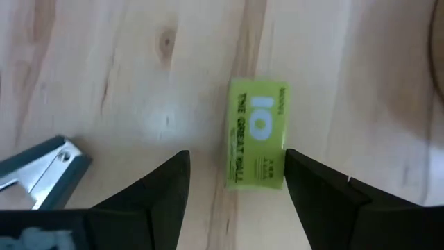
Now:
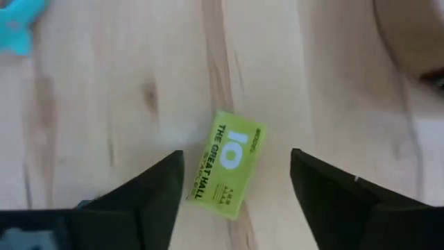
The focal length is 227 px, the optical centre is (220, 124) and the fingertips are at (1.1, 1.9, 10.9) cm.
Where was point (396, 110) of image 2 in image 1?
[417, 133]
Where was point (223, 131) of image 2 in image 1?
[244, 100]
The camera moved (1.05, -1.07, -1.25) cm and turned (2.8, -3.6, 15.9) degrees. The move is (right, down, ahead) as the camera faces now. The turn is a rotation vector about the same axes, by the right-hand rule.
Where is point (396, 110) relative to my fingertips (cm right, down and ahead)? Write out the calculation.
Same point in image 1: (417, 133)
Lens distortion: small
With the camera's turn undone = (417, 133) rotated by (-2.8, 3.6, -15.9) degrees = (439, 85)
Parallax in x = 439 - 396 = 43 px
Pixels from centre = 439 - 220 = 219 px
Depth = (focal length × move right - pixels from centre × move ahead) / parallax = (227 × 1.05 - 219 × (-1.25)) / 43 = (238.35 - (-273.75)) / 43 = 512.1 / 43 = 11.9 cm
Right of the camera ≈ 9.4 cm
Down from the camera ≈ -0.7 cm
From the fingertips = (right, down, depth) - fingertips = (9.4, -0.7, 11.9) - (1.1, 1.9, 10.9) = (8.3, -2.6, 1.0) cm
Between the fingers? no
